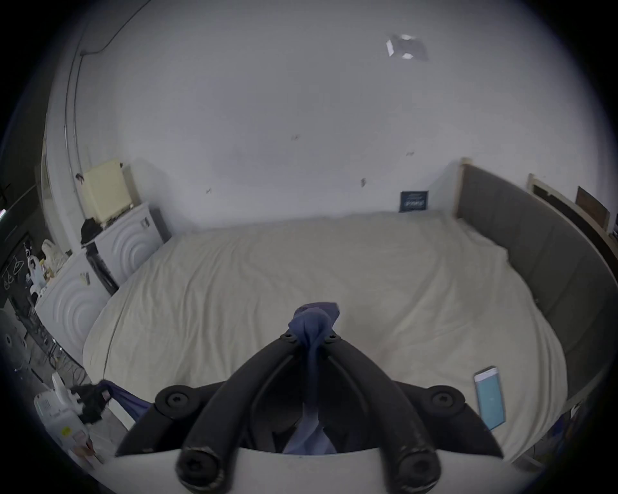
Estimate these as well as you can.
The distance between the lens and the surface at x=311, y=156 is 90 centimetres.
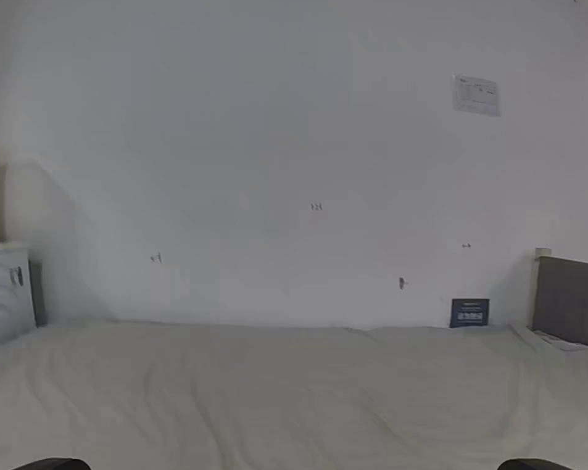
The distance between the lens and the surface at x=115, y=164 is 136 centimetres.
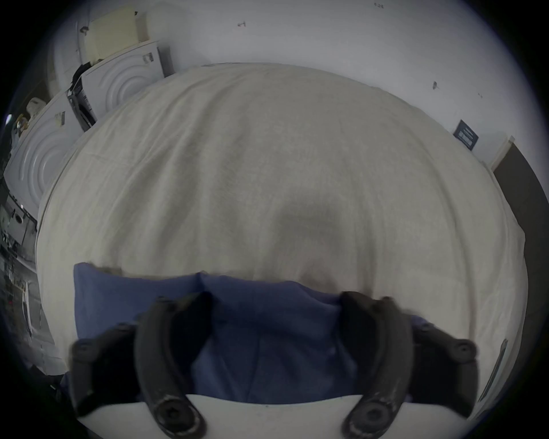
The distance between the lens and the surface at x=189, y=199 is 13 centimetres.
